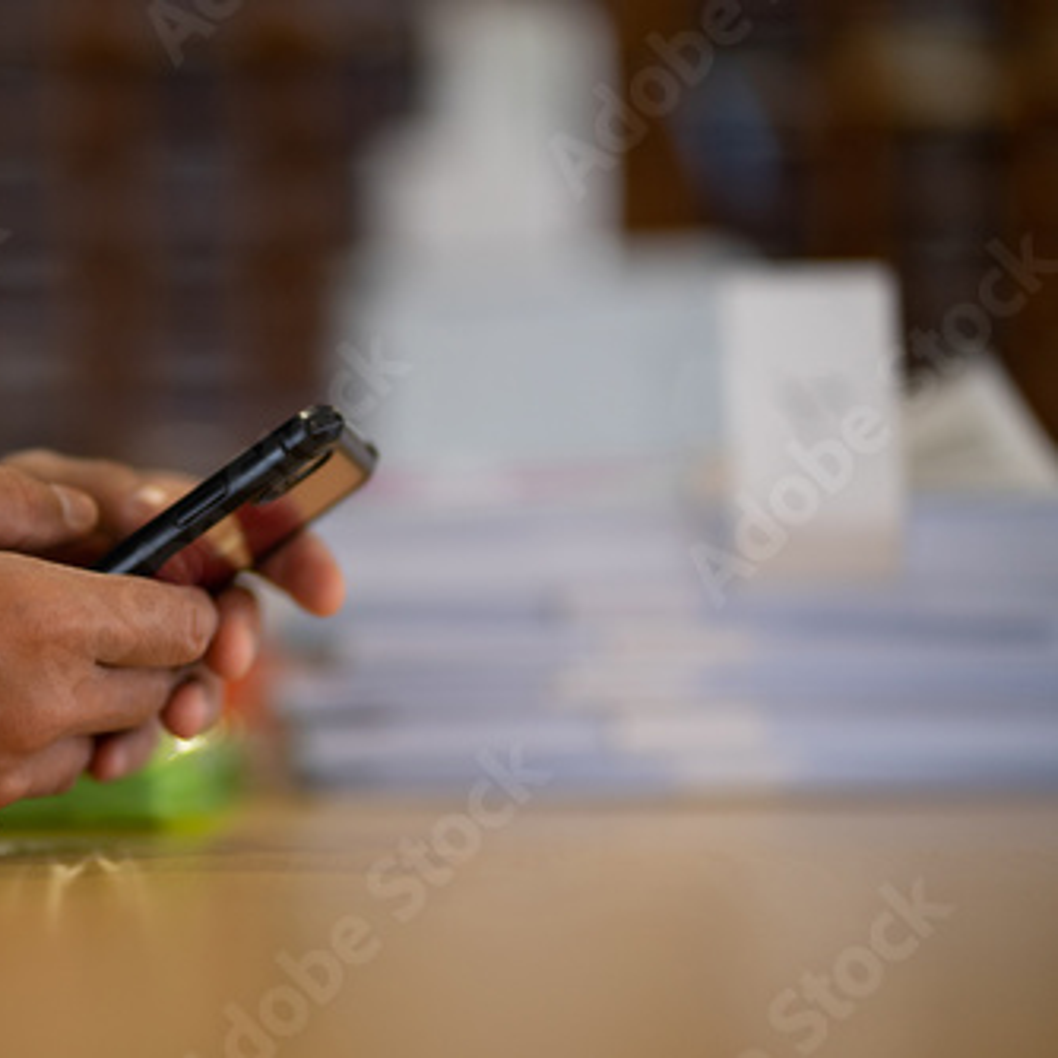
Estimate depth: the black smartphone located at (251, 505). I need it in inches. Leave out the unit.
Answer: 36.4
